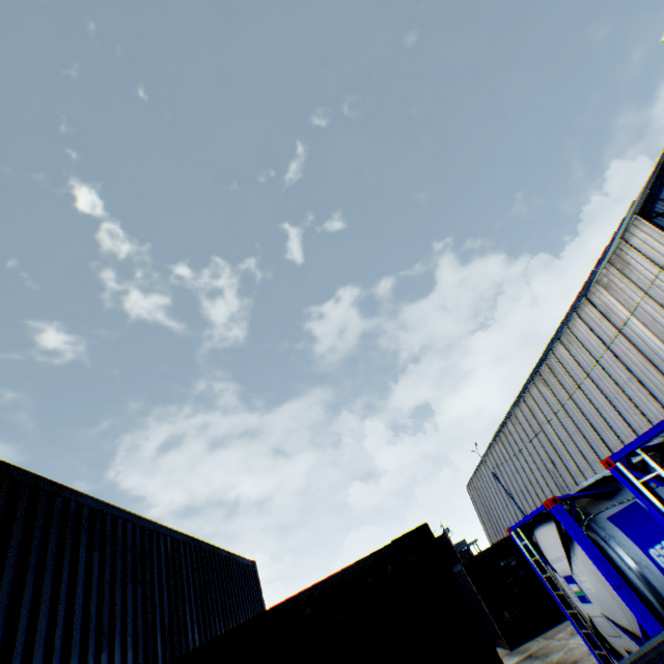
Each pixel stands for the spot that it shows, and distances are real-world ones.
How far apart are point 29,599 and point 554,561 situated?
9225 millimetres

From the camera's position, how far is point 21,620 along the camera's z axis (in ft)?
12.4

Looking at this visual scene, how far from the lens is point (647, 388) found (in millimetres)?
18156

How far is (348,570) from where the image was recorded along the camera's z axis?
1994mm

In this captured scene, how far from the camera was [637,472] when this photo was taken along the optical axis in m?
4.43

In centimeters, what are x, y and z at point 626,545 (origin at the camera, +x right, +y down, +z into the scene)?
(533, 386, 601)

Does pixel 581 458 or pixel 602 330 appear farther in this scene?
pixel 581 458

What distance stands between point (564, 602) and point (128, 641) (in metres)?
9.00

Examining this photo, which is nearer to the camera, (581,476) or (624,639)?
(624,639)

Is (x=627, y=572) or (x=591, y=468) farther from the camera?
(x=591, y=468)

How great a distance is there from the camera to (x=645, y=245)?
54.4 ft

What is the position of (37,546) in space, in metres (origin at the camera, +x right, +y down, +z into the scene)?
(-3.84, 2.80, 4.33)

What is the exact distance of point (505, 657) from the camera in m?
12.1

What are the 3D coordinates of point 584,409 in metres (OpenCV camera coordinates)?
(17.69, 5.41, 23.25)

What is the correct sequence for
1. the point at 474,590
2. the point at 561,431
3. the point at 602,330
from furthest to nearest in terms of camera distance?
the point at 561,431
the point at 602,330
the point at 474,590

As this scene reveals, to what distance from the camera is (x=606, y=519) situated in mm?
6402

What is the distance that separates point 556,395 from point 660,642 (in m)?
29.5

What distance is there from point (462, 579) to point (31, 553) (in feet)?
57.4

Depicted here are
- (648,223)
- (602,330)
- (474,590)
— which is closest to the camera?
(474,590)

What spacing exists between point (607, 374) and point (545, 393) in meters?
7.17

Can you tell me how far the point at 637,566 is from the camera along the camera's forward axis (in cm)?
578

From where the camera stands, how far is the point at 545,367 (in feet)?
87.4

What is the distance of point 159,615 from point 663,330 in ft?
75.6
